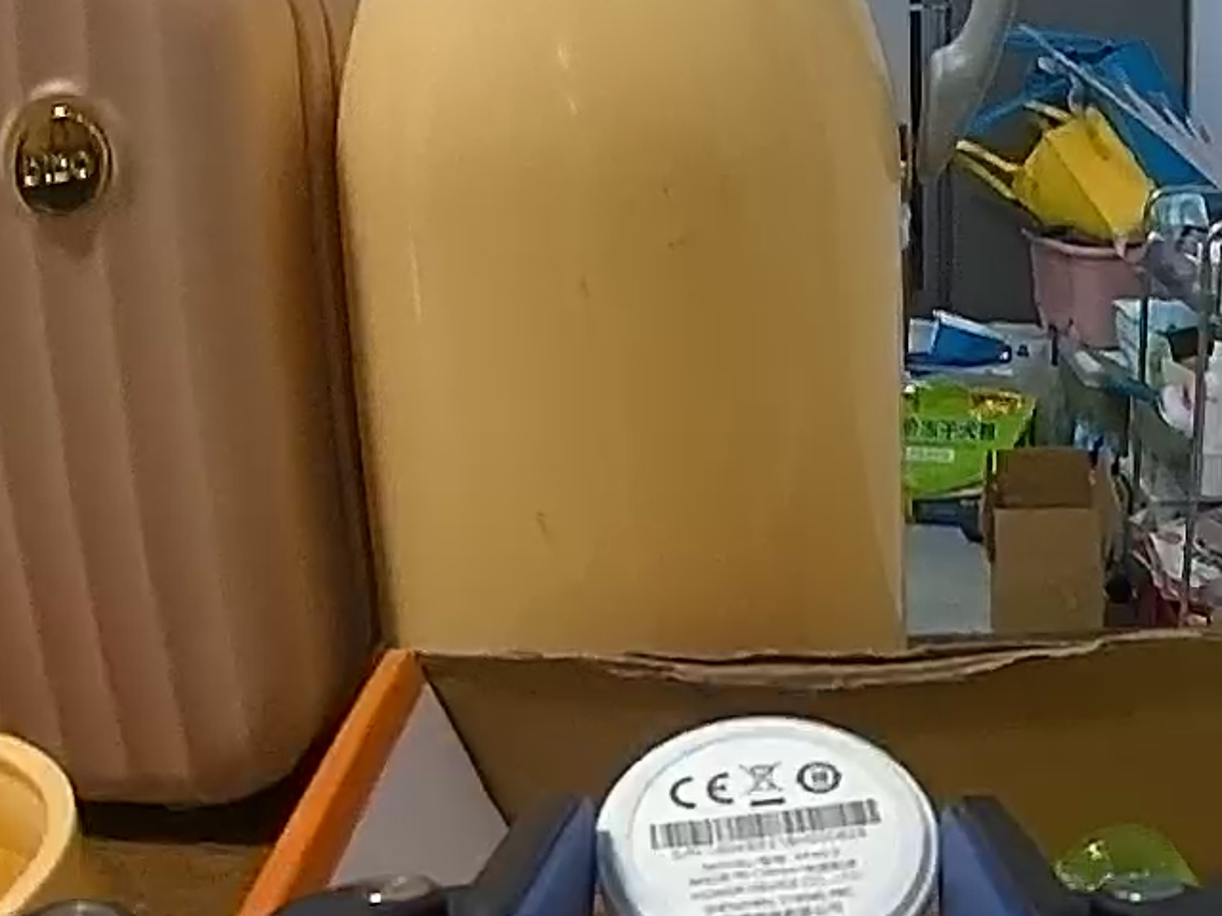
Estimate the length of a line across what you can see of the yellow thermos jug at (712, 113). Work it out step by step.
Real size: about 14.8 cm
Opposite edges: (343, 85), (963, 132)
Size in the image = sqrt((963 - 343)^2 + (132 - 85)^2) = 622 px
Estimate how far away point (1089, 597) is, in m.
2.017
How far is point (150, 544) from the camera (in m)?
0.316
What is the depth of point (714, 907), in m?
0.141
